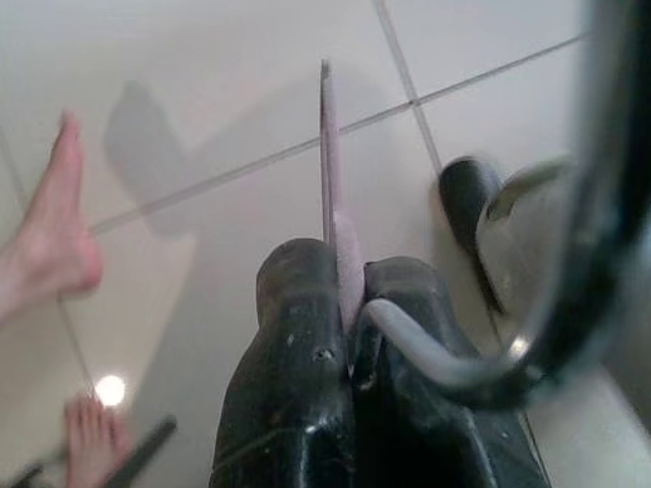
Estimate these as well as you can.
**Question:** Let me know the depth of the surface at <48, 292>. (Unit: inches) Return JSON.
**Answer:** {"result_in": 21.0}

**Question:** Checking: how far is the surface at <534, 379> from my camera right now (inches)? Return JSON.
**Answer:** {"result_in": 2.7}

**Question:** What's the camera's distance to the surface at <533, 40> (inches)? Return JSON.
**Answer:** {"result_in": 22.8}

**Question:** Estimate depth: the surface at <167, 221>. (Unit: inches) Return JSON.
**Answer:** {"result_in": 25.6}

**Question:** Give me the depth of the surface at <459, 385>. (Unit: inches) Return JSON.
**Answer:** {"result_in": 2.6}

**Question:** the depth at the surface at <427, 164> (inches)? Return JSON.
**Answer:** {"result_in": 23.8}

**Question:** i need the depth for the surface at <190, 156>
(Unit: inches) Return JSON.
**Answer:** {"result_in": 25.5}

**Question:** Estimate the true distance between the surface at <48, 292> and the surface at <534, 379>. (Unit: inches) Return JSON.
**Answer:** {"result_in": 22.4}

